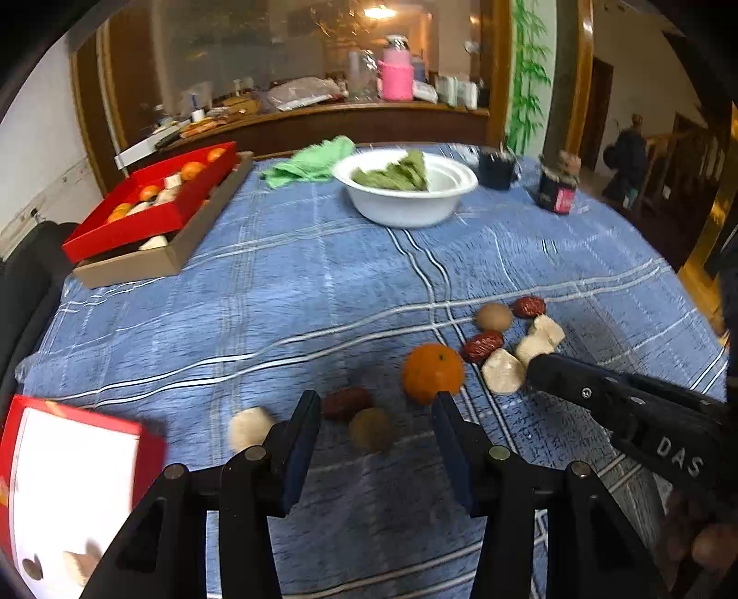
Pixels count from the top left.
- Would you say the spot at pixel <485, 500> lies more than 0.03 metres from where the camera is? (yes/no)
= yes
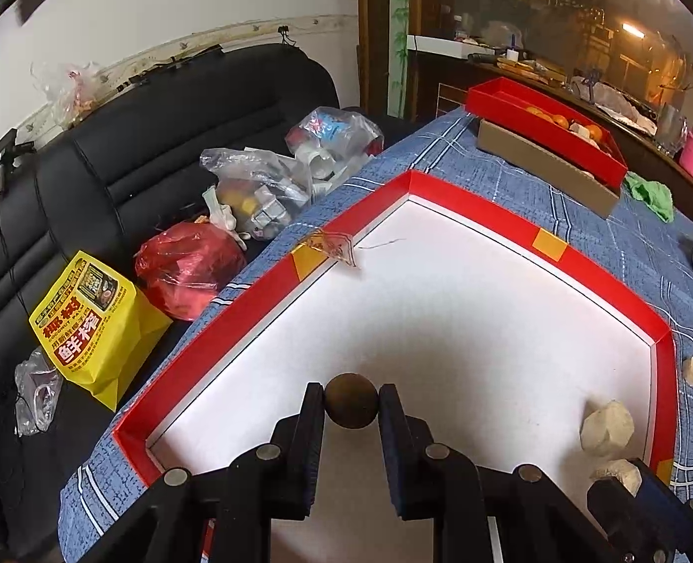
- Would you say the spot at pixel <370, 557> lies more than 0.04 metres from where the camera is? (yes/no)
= yes
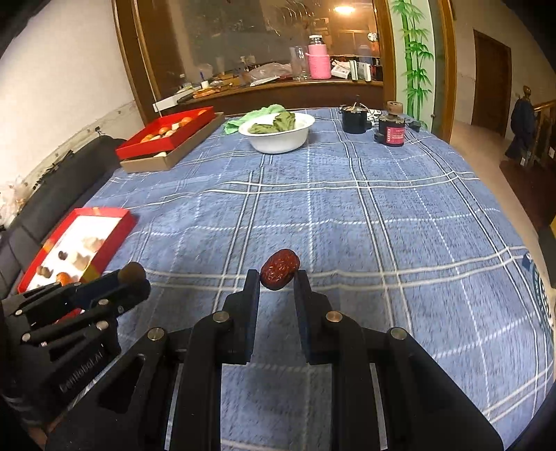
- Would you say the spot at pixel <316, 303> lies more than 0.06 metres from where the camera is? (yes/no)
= yes
